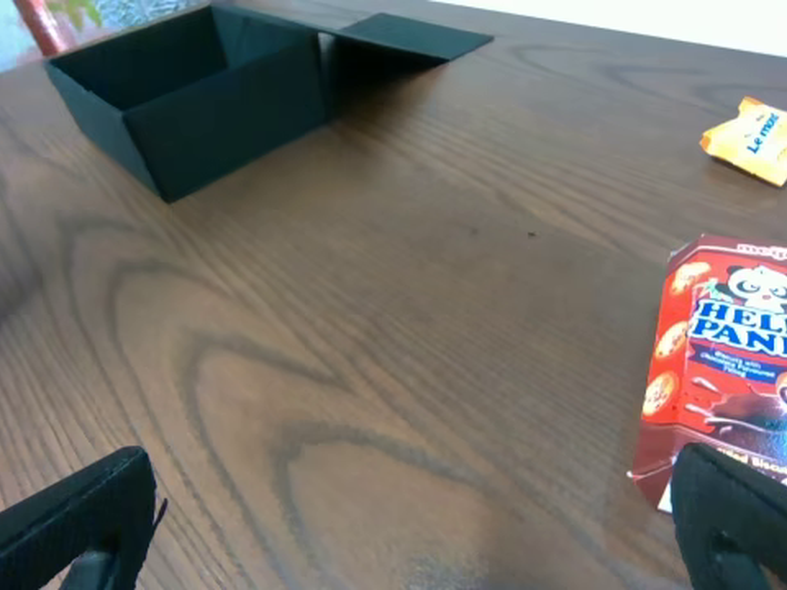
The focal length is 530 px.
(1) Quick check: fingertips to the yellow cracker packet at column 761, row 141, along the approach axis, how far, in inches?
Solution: 12.1 in
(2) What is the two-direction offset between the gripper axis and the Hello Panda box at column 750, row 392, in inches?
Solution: Right: 5.3 in and down: 2.0 in
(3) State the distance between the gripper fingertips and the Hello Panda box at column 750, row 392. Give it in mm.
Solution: 176 mm
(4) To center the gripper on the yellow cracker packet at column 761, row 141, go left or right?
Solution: Right
